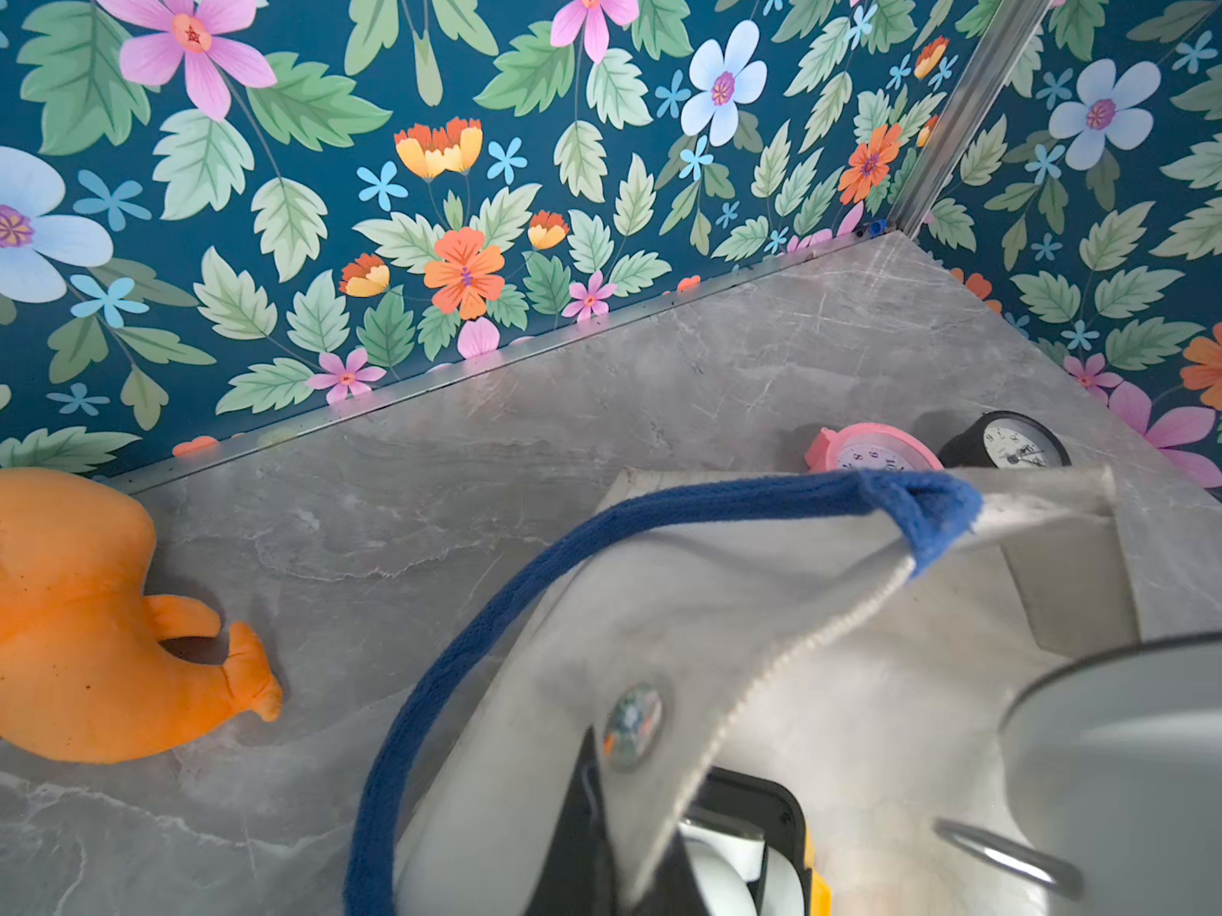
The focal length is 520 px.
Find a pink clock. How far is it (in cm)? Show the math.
Pixel: (874, 446)
Endpoints: (809, 448), (924, 446)
Size in the image = sqrt((924 - 809)^2 + (448 - 446)^2) = 115 px
Real size: about 10.0 cm
Depth = focal length * real size / size in the image = 520 * 10.0 / 115 = 45.2 cm
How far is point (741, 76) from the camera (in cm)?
45.6
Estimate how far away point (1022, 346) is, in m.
0.582
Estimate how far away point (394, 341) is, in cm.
47.0
